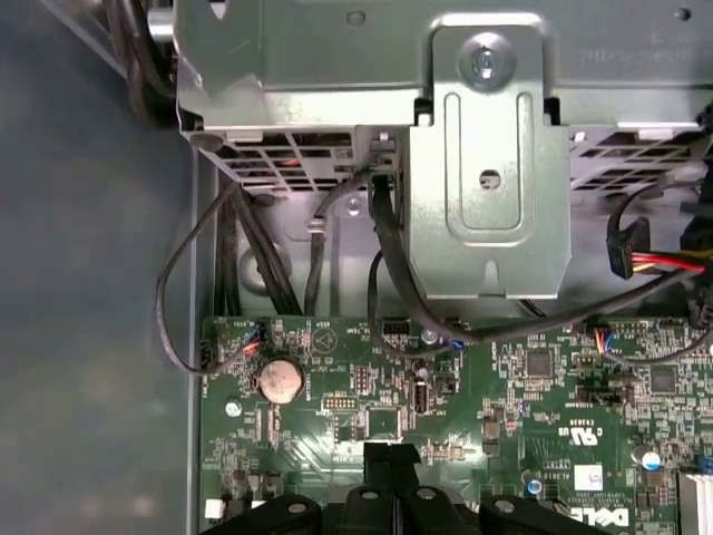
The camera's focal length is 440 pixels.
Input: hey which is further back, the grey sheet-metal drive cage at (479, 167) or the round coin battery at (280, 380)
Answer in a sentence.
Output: Between the round coin battery at (280, 380) and the grey sheet-metal drive cage at (479, 167), the one that lies farther from the camera is the round coin battery.
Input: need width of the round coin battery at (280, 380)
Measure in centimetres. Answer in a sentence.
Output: The breadth of the round coin battery at (280, 380) is about 2.0 centimetres.
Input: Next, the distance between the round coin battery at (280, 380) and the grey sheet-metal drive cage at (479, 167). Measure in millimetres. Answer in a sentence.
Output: The straight-line distance between the round coin battery at (280, 380) and the grey sheet-metal drive cage at (479, 167) is 132 millimetres.
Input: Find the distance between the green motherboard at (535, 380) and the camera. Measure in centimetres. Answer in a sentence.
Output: The depth of the green motherboard at (535, 380) is 20.9 centimetres.
